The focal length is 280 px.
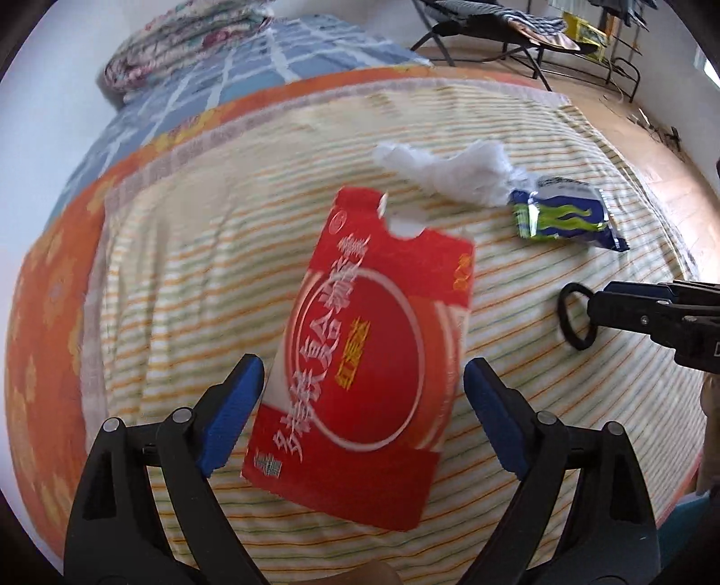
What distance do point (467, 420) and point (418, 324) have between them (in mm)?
55

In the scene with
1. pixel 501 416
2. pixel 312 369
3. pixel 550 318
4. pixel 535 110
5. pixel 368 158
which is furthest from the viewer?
pixel 535 110

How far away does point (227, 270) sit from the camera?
0.155 m

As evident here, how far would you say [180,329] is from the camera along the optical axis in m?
0.139

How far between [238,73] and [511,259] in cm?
67.4

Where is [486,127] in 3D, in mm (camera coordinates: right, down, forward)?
(118, -148, 212)

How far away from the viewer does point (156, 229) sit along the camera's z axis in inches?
6.92

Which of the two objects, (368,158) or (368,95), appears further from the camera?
(368,95)

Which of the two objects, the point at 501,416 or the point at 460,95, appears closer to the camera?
the point at 501,416

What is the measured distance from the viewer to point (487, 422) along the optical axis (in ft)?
0.275

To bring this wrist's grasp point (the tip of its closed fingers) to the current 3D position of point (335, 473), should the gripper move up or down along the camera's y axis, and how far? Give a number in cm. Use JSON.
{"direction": "down", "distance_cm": 3.6}

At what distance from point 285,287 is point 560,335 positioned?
0.158m

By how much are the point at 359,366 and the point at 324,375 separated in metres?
0.014

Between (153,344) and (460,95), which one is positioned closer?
(153,344)

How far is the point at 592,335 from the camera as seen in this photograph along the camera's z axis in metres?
0.122

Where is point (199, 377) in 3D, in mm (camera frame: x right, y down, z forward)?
(-88, 51, 126)

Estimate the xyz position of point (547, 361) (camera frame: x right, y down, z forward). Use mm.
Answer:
(100, 41, 121)

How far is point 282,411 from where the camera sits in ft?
0.319

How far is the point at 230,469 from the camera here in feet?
0.343

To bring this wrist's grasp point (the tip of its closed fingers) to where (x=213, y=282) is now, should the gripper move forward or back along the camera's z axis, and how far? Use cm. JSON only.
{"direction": "forward", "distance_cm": 2.1}

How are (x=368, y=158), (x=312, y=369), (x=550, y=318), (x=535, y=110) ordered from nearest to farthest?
(x=312, y=369)
(x=550, y=318)
(x=368, y=158)
(x=535, y=110)

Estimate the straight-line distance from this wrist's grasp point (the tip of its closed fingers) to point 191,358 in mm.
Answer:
95

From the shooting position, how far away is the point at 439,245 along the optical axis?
125 mm

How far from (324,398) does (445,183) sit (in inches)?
5.17

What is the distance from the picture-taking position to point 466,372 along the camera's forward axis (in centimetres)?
10.5

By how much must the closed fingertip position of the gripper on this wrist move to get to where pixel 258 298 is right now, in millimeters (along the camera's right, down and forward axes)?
(-56, -27, 15)

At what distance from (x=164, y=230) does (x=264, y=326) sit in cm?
12.7
